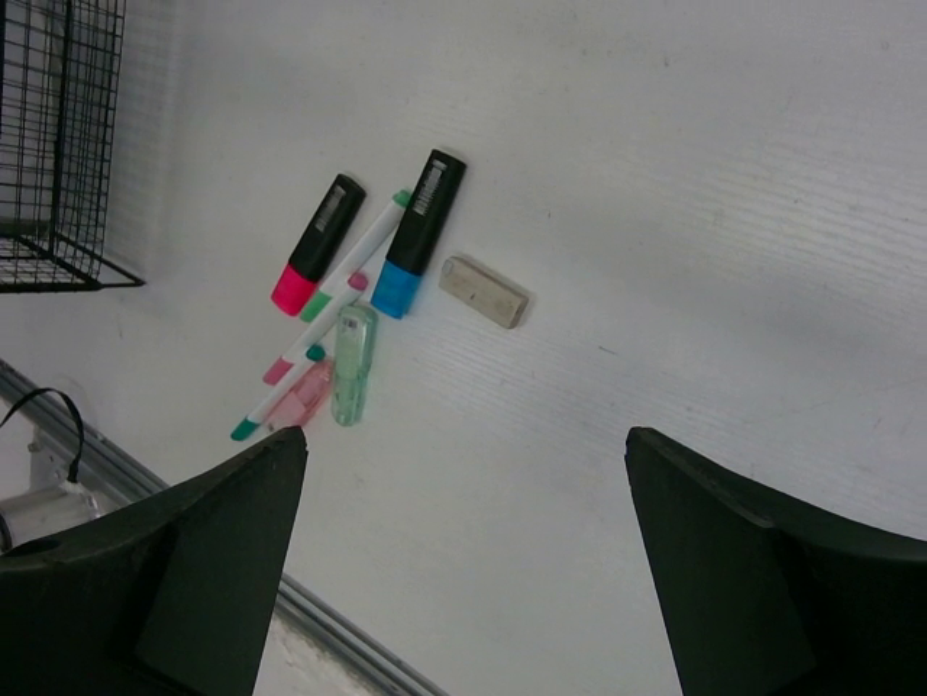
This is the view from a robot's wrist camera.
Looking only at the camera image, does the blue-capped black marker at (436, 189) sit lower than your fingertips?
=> Nope.
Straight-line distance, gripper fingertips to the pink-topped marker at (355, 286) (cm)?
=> 25.2 centimetres away.
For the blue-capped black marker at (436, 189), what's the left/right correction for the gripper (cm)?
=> For the blue-capped black marker at (436, 189): 1.6 centimetres to the left.
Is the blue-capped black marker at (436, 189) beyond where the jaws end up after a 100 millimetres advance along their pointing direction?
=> Yep.
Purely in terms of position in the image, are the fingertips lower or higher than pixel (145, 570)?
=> In the image, the fingertips appear higher than pixel (145, 570).
